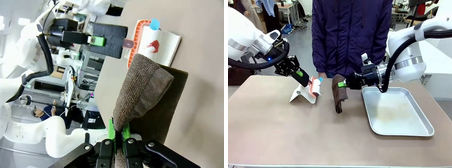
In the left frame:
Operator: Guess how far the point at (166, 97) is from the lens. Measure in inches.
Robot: Approximately 6 inches.
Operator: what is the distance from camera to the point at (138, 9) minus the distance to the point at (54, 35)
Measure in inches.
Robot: Looks like 6 inches.
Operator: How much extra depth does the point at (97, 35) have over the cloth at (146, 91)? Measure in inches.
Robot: The point at (97, 35) is 8 inches farther back.
